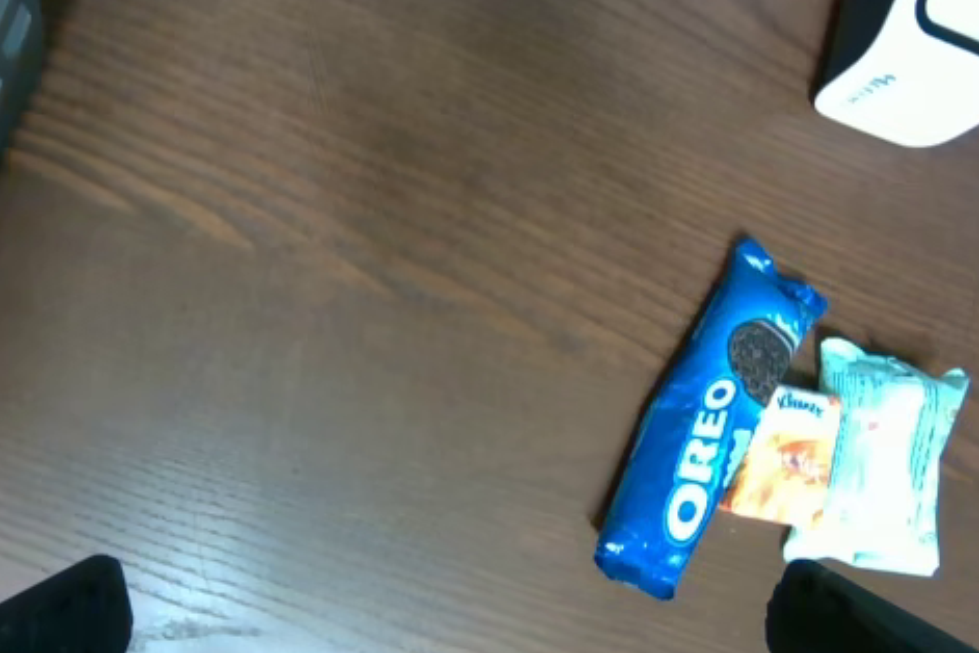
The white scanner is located 400 mm from the end effector's fingertips.
